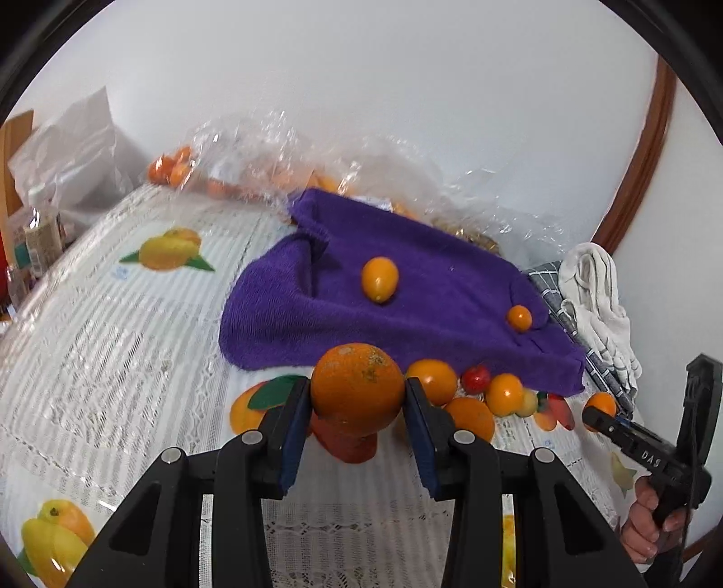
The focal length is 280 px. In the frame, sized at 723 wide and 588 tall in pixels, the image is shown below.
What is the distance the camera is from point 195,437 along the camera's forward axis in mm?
109

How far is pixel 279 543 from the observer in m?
0.088

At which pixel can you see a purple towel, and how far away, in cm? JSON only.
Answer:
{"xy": [429, 308], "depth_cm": 25.7}

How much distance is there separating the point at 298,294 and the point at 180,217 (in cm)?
18.5

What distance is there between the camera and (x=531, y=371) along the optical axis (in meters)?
0.220

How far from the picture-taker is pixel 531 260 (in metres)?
0.462

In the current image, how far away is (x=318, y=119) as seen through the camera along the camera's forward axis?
0.350 m

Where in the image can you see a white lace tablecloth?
(113, 362)

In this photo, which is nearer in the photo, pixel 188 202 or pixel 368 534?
pixel 368 534

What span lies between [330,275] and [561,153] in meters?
0.569

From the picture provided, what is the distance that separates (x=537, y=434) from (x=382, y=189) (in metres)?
0.352

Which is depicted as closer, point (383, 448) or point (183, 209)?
point (383, 448)

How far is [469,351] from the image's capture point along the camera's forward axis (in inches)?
7.44

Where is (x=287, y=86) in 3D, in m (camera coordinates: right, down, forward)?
(-0.107, -0.346, 0.307)

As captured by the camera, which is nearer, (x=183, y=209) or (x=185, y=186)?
(x=183, y=209)

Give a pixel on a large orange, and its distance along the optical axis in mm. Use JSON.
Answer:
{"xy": [357, 382], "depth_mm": 98}

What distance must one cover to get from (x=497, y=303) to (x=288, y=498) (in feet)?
1.055

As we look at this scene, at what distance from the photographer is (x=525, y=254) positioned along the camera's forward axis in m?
0.452

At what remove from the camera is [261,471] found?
65 mm

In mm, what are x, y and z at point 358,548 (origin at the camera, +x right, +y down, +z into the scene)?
(1, 111, 97)
